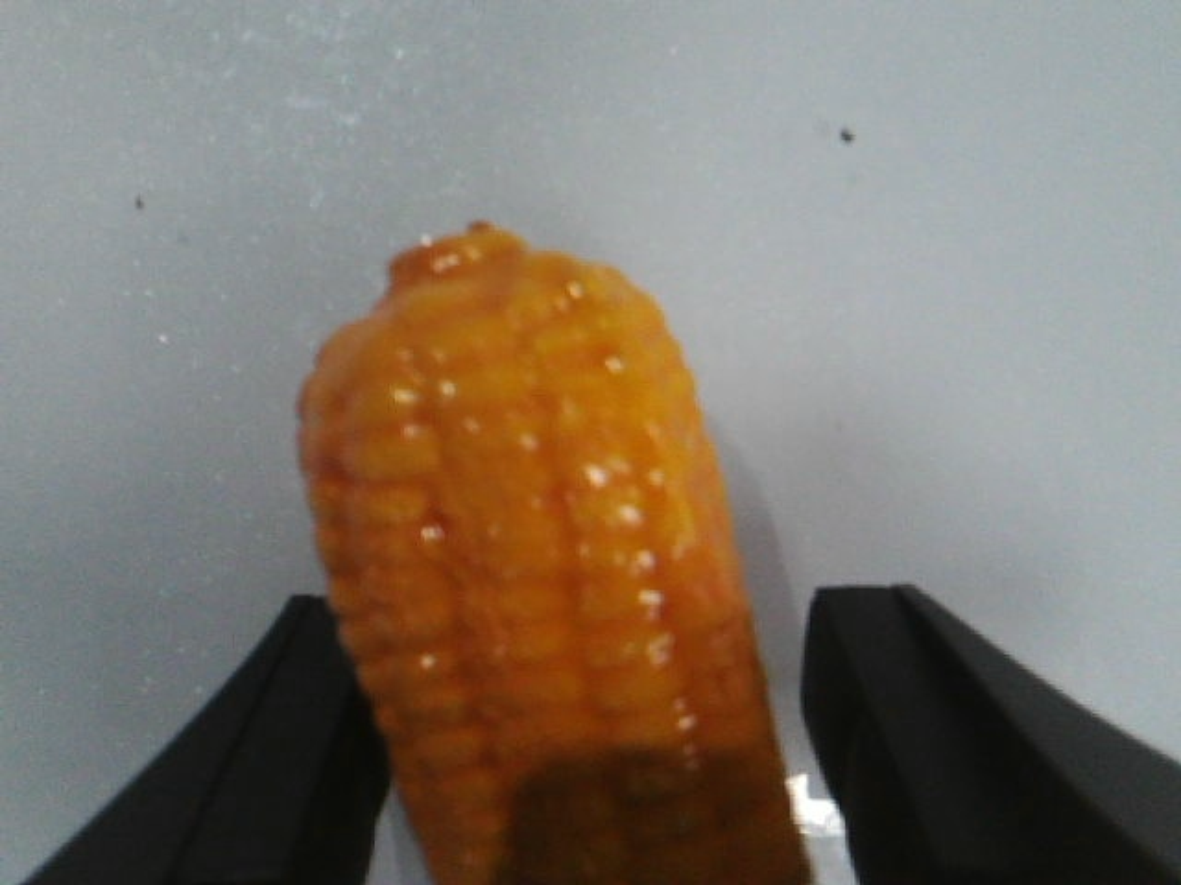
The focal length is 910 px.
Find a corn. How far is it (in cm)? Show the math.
Location: (519, 496)
Edges: (340, 619), (731, 533)
Apparent span = √((731 - 340)² + (619 - 533)²) = 400 px
True span ≈ 3.8 cm
Distance from the camera = focal length × true span / apparent span = 910 × 3.8 / 400 = 8.6 cm
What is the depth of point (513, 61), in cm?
11.9
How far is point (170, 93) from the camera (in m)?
0.120
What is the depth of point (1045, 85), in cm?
11.8
